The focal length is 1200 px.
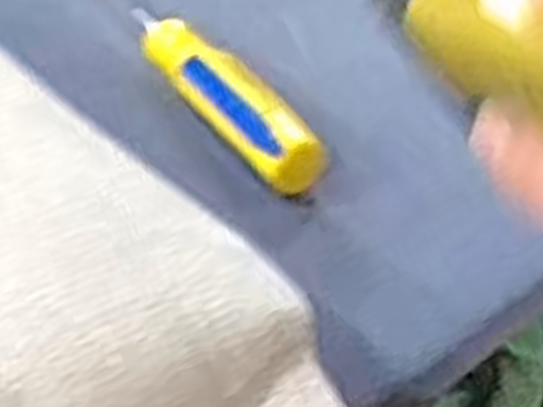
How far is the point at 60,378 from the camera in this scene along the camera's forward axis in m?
0.350

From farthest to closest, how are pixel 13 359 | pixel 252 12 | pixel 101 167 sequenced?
pixel 252 12
pixel 101 167
pixel 13 359

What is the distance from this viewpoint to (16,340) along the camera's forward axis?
0.356 m

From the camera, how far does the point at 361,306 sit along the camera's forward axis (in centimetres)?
45.5

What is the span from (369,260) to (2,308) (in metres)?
0.160

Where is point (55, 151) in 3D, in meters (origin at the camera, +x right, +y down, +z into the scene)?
(-0.073, -0.018, 0.407)

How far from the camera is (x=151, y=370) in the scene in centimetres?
36.3

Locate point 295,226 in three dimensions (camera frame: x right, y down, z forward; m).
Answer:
(0.010, 0.009, 0.480)

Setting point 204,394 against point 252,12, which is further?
point 252,12

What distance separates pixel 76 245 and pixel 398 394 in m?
0.133

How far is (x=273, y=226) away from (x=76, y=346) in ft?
0.460

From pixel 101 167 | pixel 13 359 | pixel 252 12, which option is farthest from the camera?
pixel 252 12

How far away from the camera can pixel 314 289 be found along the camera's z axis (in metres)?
0.461

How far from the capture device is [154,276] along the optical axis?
0.375 metres

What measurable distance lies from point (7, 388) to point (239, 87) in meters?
0.196

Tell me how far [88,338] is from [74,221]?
0.149 feet

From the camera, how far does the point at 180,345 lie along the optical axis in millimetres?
368

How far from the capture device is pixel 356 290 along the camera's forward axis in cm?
46.0

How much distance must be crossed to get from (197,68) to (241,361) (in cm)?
17.6

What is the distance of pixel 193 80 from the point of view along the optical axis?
51.5cm

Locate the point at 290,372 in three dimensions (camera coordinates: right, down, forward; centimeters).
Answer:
(0.6, 5.4, 38.8)
